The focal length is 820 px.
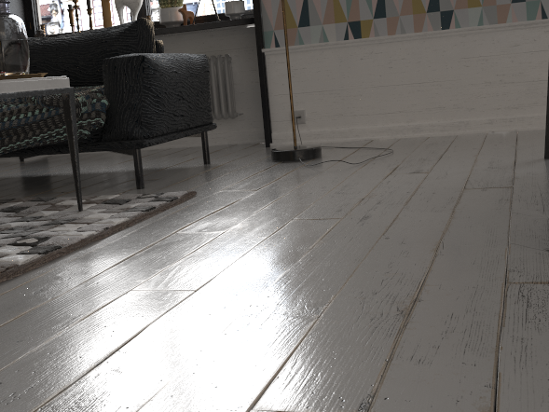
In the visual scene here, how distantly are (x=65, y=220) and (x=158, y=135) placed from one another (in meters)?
1.04

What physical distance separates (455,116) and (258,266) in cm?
303

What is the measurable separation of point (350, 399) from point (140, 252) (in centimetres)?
119

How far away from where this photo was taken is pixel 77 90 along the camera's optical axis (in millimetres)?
3752

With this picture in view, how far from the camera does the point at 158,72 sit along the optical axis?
3.56 meters

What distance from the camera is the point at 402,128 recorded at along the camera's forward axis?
483cm

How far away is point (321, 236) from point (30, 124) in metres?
1.81

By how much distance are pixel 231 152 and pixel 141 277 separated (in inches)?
117

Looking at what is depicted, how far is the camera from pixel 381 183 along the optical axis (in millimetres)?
3141

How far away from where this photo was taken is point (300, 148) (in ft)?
13.6

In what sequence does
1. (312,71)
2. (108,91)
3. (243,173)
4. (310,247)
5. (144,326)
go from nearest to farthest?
(144,326) → (310,247) → (108,91) → (243,173) → (312,71)

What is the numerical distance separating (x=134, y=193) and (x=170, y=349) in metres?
2.09

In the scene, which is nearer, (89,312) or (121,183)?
(89,312)

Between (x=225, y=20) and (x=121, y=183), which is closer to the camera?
(x=121, y=183)

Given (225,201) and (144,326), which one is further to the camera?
(225,201)

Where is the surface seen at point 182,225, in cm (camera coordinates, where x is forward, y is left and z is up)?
(258, 29, -6)

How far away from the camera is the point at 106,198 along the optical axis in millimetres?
3237

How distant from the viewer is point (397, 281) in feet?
5.69

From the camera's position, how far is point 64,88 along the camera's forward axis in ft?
9.40

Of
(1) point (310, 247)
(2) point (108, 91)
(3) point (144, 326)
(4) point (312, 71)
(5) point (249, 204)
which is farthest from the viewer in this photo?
(4) point (312, 71)

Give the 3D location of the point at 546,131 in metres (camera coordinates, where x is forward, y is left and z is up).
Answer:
(3.37, -1.08, 0.30)

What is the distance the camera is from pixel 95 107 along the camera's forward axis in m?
3.51

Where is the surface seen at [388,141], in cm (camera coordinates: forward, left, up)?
(472, -64, 37)
